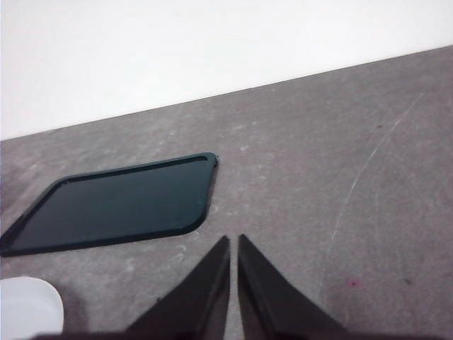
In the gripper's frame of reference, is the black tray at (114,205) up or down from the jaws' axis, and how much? Down by 121 mm.
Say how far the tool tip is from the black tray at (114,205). About 326 mm.
